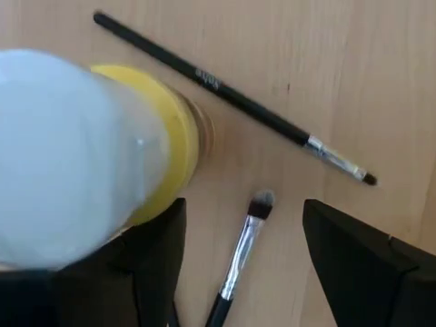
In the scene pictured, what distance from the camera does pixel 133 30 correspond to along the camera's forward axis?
12.6cm

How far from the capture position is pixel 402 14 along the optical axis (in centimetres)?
12.0

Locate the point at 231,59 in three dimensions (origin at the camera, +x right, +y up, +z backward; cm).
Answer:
(0.6, 4.5, -12.6)

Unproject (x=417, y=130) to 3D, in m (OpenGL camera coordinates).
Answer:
(0.087, 0.015, -0.127)

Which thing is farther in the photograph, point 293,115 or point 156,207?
point 293,115

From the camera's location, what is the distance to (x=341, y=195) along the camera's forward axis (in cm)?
13.3

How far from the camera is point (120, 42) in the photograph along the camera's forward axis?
12.8 cm

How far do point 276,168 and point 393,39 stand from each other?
0.073 m

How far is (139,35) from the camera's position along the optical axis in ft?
0.409

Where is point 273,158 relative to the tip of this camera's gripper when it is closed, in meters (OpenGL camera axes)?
(0.014, 0.020, -0.023)

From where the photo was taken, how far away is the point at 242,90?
12.8cm

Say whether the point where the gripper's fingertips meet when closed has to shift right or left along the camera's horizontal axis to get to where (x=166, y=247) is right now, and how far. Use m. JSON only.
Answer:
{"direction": "left", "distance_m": 0.025}

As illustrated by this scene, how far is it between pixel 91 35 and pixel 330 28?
0.102 meters

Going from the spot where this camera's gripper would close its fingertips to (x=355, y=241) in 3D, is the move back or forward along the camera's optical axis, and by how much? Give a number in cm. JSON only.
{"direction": "back", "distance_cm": 3.7}

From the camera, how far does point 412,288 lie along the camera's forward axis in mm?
55

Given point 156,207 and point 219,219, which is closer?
point 156,207

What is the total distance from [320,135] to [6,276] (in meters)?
0.121

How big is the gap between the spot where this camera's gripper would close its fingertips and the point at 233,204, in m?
0.028

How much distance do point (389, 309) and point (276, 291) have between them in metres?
0.088

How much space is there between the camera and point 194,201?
0.137 metres

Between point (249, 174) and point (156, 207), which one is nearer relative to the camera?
point (156, 207)

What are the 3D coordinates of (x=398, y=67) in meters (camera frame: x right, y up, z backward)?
(0.077, 0.041, -0.123)

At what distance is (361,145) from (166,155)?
101 mm

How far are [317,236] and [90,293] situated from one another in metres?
0.072

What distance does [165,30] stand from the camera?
0.413ft
